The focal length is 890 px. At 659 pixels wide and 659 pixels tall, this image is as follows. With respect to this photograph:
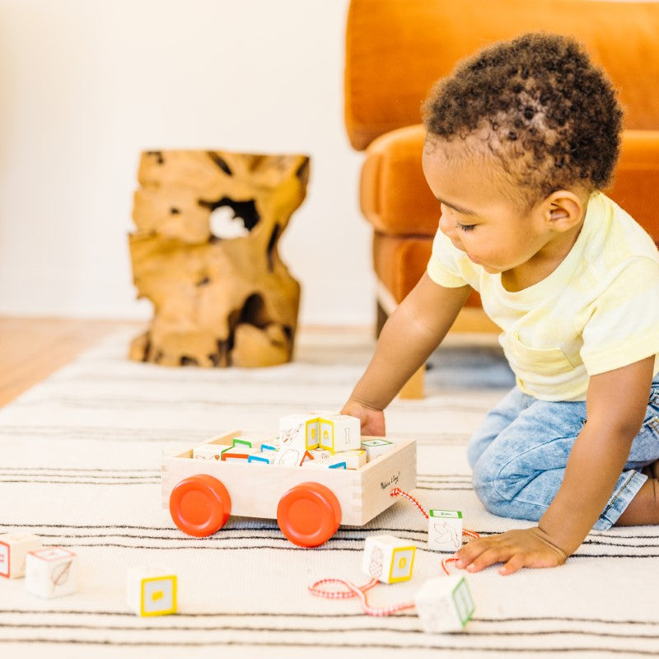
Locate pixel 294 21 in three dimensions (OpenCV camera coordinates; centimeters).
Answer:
(-11, -97, 281)

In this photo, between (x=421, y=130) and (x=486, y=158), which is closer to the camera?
(x=486, y=158)

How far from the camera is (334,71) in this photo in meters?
2.83

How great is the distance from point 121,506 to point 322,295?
1973mm

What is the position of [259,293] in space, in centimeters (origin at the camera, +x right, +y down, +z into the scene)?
(-16, -8, 205)

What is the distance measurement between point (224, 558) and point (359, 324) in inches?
83.4

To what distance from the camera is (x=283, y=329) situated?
2.09 m

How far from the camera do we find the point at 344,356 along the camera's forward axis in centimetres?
221

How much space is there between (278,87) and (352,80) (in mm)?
785

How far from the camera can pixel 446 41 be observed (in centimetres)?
208

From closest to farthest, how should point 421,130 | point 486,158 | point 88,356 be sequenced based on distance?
1. point 486,158
2. point 421,130
3. point 88,356

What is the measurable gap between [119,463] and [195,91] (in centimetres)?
188

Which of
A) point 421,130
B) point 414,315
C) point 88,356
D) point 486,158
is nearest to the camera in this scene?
point 486,158

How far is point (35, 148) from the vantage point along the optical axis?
288cm

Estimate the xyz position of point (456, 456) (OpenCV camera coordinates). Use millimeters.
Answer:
(183, 183, 1289)

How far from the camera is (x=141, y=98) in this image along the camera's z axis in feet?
9.35

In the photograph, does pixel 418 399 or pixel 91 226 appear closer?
pixel 418 399

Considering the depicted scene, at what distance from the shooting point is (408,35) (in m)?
2.09

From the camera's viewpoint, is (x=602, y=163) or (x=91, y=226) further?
(x=91, y=226)

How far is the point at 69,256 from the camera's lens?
294 cm

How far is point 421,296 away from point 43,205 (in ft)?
6.92

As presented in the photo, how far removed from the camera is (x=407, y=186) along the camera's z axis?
1.59 m

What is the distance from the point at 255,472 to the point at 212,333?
112 cm
